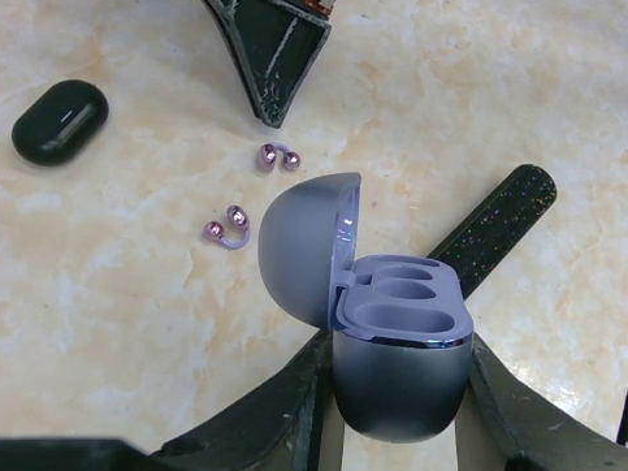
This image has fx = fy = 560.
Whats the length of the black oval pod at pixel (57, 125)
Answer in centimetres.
6.6 centimeters
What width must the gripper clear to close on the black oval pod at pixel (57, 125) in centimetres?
4.0 centimeters
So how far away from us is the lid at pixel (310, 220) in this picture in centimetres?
10.4 centimeters
